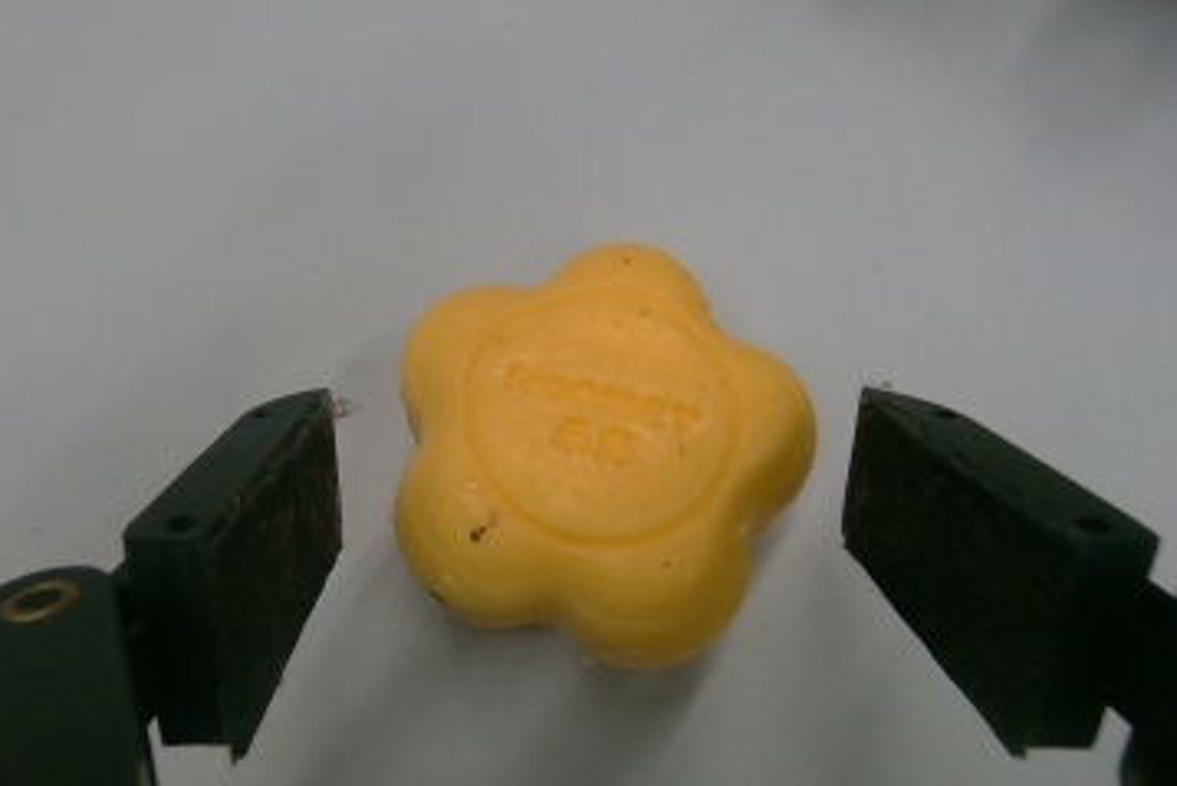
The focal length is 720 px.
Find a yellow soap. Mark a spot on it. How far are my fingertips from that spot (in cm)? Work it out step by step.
Where the fingertips would meet: pixel (577, 439), depth ≈ 11.4 cm
Yellow soap: pixel (616, 429), depth ≈ 10.0 cm
Forward = object depth - fingertip depth = 10.0 - 11.4 = -1.4 cm
Right of the fingertips ≈ 0.4 cm
Down from the fingertips ≈ -0.2 cm
Straight-line distance = √(forward² + right² + down²) = √((-1.4)² + 0.4² + (-0.2)²) = 1.5 cm
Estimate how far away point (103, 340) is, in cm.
14.5
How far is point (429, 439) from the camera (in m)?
0.103
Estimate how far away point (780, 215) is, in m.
0.157
